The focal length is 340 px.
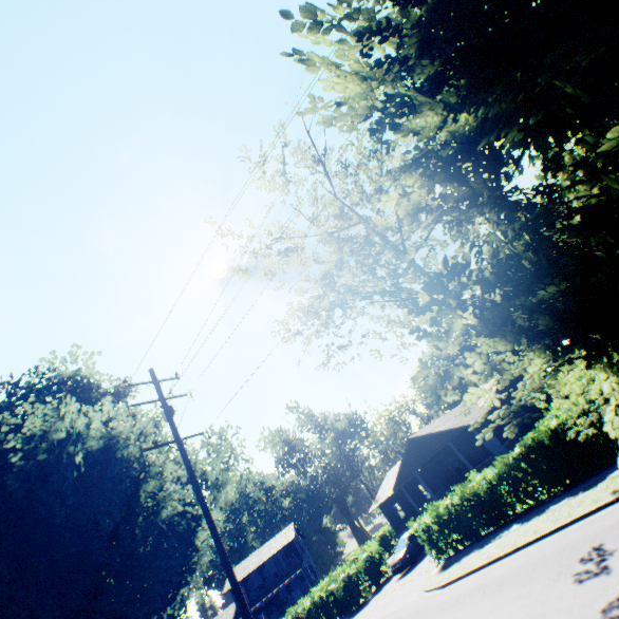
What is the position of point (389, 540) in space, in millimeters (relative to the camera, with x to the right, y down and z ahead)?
(9474, 27508, 41775)

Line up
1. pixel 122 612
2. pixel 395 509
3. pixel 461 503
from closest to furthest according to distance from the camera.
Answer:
1. pixel 461 503
2. pixel 122 612
3. pixel 395 509

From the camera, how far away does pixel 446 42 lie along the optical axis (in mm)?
2278

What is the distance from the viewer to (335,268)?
23.2m

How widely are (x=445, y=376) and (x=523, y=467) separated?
18.0 metres

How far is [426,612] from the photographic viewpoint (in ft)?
48.1

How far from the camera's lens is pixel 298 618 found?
3040 centimetres

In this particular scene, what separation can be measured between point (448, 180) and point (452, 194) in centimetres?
13

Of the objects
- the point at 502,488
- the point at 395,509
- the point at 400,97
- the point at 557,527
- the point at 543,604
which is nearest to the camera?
the point at 400,97

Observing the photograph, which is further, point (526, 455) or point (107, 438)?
point (107, 438)

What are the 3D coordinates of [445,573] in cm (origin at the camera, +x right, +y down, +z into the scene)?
(657, 1278, 1711)

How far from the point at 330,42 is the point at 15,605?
24.3 metres

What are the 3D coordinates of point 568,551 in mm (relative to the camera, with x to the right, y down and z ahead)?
(7562, 7055, 10353)

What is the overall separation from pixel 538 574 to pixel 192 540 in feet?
85.4

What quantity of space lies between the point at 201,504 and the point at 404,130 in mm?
11135

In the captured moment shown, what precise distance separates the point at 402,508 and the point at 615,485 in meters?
31.4

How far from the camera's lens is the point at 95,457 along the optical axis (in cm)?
1776

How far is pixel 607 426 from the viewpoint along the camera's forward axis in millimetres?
2268

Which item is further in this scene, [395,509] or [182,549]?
[395,509]

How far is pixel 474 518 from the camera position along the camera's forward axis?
18269 millimetres

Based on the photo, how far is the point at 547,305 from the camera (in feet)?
8.93

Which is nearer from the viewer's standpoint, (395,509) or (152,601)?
(152,601)

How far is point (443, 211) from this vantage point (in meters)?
2.65
